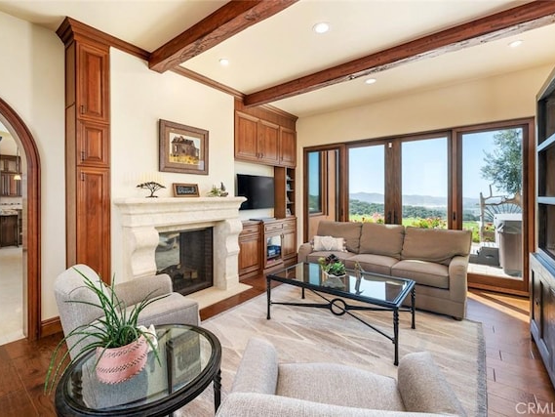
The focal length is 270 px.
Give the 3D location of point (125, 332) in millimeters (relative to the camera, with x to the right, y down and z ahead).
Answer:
(-685, 558, 1245)

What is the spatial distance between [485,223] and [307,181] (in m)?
3.04

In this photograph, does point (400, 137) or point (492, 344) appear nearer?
point (492, 344)

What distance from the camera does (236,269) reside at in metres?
4.15

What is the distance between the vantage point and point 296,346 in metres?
2.42

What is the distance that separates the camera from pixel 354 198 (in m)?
5.09

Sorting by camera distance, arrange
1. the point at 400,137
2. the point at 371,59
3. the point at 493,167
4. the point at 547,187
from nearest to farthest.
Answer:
1. the point at 547,187
2. the point at 371,59
3. the point at 493,167
4. the point at 400,137

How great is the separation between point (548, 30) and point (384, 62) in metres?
1.56

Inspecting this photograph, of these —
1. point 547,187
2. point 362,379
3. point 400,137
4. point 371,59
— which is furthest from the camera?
point 400,137

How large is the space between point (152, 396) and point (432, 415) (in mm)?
1059

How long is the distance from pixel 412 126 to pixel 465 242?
6.54 feet

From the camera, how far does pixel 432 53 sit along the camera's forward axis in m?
2.80

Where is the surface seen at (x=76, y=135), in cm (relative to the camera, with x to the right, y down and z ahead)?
(-192, -70, 265)

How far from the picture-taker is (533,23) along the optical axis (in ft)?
7.57

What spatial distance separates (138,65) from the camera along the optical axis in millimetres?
3085

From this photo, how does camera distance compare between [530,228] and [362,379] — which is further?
[530,228]

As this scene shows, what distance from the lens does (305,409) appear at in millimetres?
672

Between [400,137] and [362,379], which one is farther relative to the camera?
[400,137]

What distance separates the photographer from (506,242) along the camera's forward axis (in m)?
3.75

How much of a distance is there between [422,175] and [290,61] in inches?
107

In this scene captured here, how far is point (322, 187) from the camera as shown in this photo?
225 inches

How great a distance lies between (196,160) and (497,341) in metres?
3.84

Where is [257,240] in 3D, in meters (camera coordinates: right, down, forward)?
(-0.33, 0.56, 4.76)
